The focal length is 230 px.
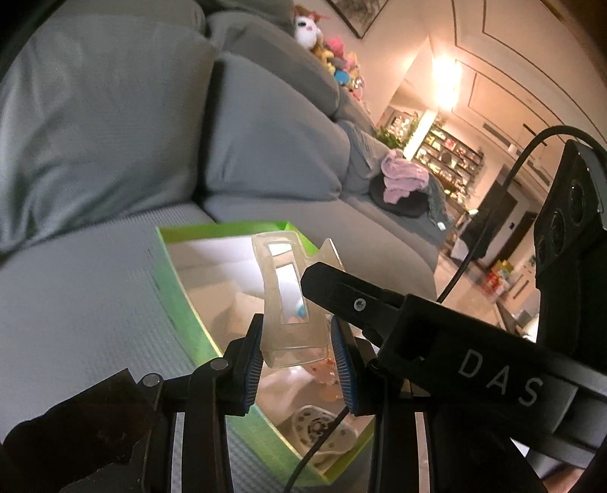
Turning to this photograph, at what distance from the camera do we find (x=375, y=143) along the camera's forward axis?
113.8cm

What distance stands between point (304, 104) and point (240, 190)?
0.313 metres

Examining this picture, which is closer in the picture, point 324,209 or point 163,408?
point 163,408

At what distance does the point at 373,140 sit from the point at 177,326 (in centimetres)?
128.1

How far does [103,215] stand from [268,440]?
36.3 centimetres

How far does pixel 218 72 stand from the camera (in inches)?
13.78

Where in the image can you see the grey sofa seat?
(76,303)

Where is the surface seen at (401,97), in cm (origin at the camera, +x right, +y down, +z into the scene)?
(170.2, -275.9, 301.7)

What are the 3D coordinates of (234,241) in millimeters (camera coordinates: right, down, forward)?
(-89, -24, 299)

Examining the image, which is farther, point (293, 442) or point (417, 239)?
point (417, 239)

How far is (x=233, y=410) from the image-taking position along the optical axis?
6.5 cm

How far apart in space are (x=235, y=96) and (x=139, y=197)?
0.280m

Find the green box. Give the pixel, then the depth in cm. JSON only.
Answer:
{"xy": [178, 288], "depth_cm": 17.7}

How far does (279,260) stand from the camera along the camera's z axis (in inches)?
5.96

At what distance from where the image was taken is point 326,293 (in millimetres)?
96

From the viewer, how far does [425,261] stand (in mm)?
817

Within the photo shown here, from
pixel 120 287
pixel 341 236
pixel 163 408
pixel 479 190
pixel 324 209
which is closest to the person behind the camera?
pixel 163 408

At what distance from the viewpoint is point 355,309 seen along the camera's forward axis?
83 millimetres

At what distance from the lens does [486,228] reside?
252.1 centimetres
